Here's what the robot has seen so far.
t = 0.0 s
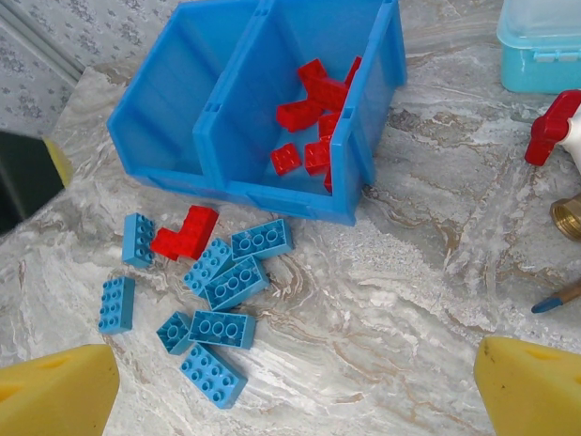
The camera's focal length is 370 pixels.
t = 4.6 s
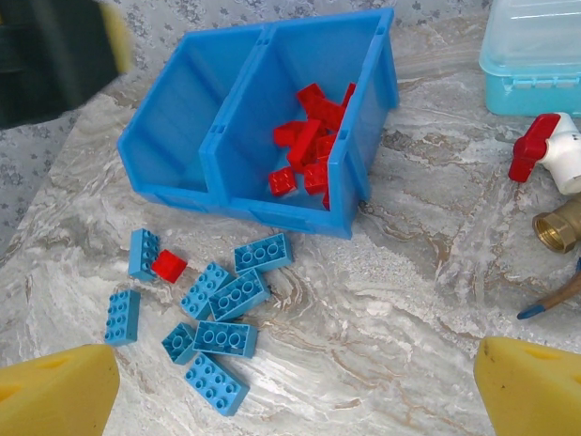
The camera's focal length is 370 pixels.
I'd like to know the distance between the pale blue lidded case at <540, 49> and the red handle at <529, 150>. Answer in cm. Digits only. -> 8.9
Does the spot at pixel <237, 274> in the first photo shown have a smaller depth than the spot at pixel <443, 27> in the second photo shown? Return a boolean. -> True
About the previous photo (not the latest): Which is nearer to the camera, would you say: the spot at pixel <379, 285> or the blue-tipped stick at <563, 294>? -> blue-tipped stick at <563, 294>
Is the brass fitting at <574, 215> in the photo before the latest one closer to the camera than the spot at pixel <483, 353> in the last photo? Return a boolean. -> False
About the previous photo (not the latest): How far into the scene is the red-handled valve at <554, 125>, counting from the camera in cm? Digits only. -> 30.5
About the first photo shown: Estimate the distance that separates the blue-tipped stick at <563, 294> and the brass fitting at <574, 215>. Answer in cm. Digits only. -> 6.5
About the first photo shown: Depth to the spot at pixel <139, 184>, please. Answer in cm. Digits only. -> 54.1
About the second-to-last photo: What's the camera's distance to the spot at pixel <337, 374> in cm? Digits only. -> 32.8
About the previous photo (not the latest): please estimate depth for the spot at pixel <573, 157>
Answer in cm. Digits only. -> 31.4
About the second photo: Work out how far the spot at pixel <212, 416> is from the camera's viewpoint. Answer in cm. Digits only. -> 37.2
